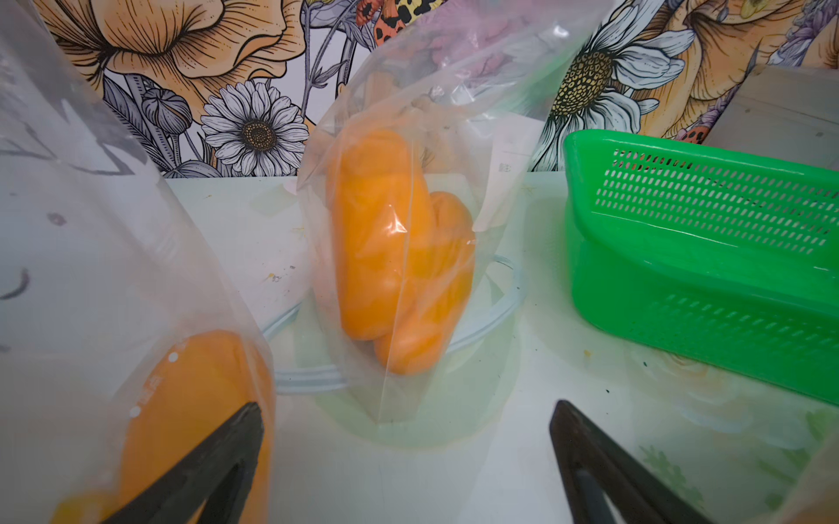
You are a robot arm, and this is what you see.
tcp to the bag at (389, 175) along the approach axis, how far
(Unit: centimetres) Digits only. 10.2
Left/right offset of the bag at (389, 175) with respect to the end effector (centimetres)? Digits only. Count left as positive. +1.2
Homework: given the wrist camera view, must the robot's hand move up or down to point directly at the bag at (389, 175)? up
